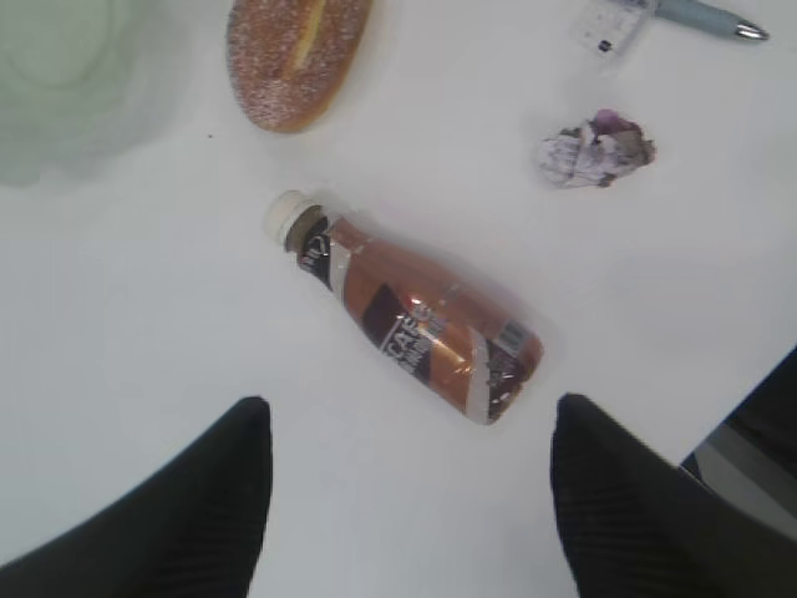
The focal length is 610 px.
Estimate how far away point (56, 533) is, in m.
0.45
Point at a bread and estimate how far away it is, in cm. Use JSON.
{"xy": [292, 49], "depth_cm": 31.2}
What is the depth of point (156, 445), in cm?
42.5
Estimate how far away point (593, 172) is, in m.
0.33
